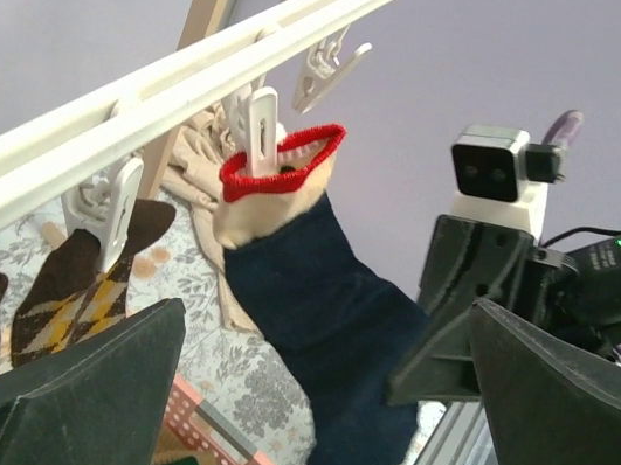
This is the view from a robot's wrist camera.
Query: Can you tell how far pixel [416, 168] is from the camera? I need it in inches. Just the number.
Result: 30.9
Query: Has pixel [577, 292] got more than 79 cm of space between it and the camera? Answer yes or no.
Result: no
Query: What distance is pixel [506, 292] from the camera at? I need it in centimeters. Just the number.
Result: 28.4
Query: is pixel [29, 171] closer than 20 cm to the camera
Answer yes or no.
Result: yes
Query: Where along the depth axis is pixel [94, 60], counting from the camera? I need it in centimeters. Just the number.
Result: 75.7
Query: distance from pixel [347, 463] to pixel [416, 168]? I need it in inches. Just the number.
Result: 23.7
